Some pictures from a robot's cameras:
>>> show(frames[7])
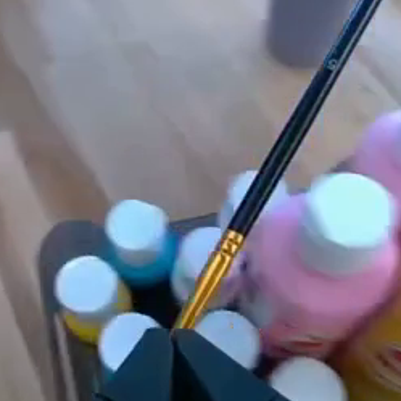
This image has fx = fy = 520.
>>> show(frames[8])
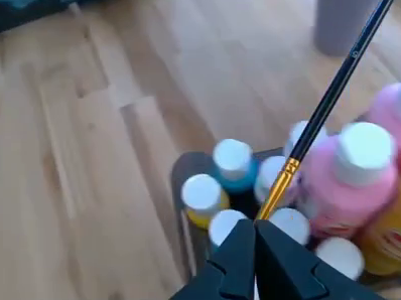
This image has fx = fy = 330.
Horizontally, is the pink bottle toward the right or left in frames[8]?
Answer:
right
